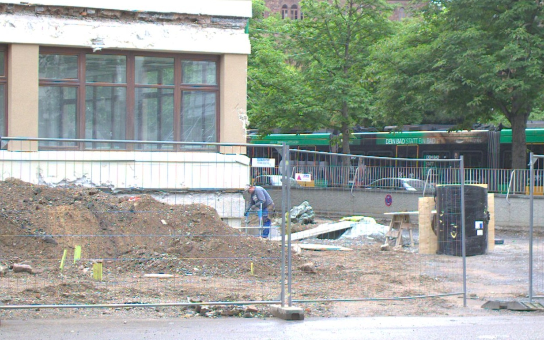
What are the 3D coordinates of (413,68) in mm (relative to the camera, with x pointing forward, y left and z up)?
(49473, -4631, 3278)

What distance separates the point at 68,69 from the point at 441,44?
12.3m

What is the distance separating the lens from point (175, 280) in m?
22.5

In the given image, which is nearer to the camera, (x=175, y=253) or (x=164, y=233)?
(x=175, y=253)

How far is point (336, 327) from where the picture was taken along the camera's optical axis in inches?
656

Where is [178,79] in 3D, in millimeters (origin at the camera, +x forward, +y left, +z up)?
(38651, 2383, 2295)

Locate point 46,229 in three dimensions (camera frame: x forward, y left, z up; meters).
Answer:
(25.48, 3.80, -1.00)

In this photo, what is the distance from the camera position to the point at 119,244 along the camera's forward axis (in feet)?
84.5

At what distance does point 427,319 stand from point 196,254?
9.02 m

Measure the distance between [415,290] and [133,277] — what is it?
169 inches

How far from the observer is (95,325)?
53.5ft

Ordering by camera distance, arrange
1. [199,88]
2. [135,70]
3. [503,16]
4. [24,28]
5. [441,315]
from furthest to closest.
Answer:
[503,16] > [135,70] > [199,88] > [24,28] > [441,315]

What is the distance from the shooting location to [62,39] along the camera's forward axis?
121ft

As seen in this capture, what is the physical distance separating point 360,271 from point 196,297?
5.96 metres

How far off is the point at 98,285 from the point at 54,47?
17479 millimetres

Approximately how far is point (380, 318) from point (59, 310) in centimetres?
374

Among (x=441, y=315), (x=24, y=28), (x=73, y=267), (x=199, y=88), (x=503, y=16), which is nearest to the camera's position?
(x=441, y=315)

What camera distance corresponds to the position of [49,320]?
16607 mm

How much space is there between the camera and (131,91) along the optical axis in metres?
38.1

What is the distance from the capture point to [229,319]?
1728cm

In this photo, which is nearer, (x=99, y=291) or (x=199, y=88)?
(x=99, y=291)

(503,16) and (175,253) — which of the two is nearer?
(175,253)

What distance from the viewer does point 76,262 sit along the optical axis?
23.1 m
